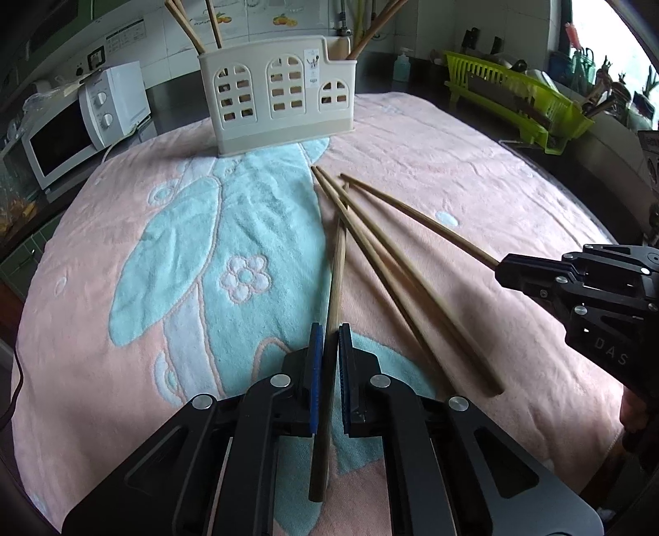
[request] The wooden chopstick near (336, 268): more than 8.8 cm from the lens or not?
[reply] yes
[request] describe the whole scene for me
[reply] A kitchen seen from a gripper, with a pink and blue padded cloth covering the surface in front. Several wooden sticks lie on the cloth, and a cream basket with arched openings holds more of them. A white microwave, a green dish rack and other kitchen items sit on the counters behind, and another black gripper reaches in from the right.
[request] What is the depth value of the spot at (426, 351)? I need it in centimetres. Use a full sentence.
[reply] Looking through the camera, the spot at (426, 351) is about 13.2 cm away.
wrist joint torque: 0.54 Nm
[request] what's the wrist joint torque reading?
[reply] The wrist joint torque reads 0.54 Nm.
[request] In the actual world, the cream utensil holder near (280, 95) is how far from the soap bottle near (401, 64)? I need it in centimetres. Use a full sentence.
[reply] The segment joining the cream utensil holder near (280, 95) and the soap bottle near (401, 64) has a length of 88.0 cm.
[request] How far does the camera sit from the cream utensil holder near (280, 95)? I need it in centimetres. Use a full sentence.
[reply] The cream utensil holder near (280, 95) lies at roughly 25.1 cm from the camera.
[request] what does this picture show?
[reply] Black grippers working over loose wooden sticks on a pink and blue cloth in a kitchen, with a cream basket holding more sticks behind.
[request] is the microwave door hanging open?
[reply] No, it's shut.
